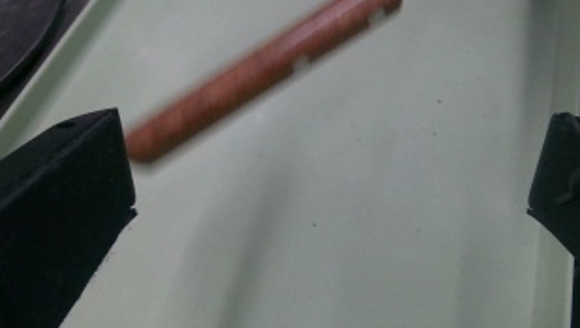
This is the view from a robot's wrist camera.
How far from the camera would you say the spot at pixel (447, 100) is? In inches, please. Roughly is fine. Roughly 9 inches.
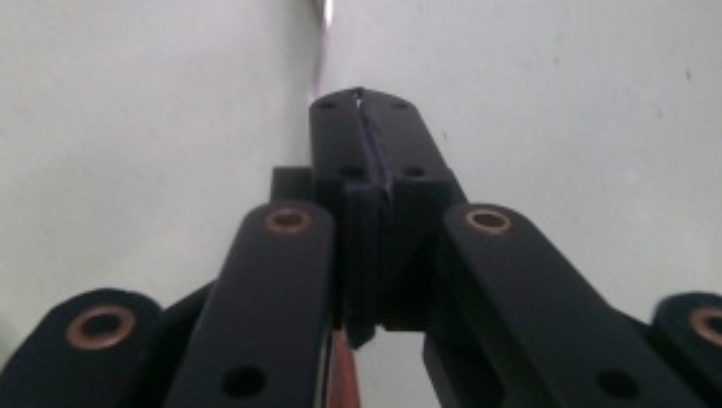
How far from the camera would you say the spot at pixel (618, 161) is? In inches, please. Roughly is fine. Roughly 7 inches.
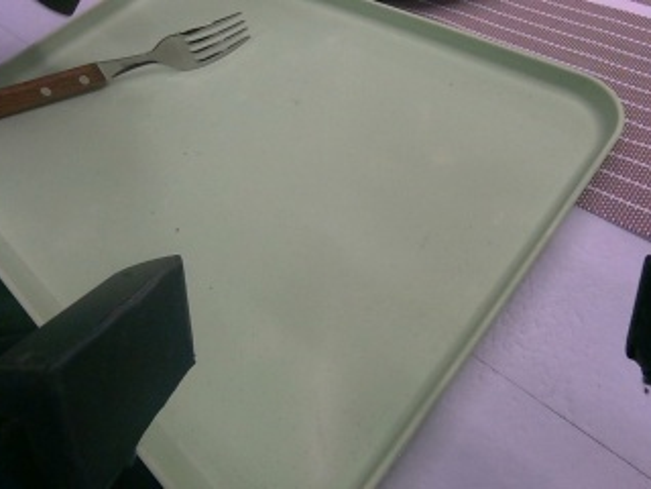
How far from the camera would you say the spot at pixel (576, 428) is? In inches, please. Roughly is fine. Roughly 6 inches.
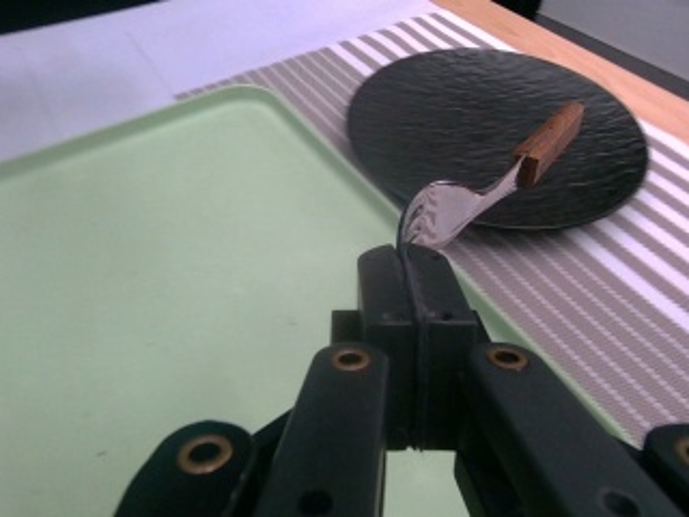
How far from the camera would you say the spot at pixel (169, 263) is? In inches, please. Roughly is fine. Roughly 11 inches.
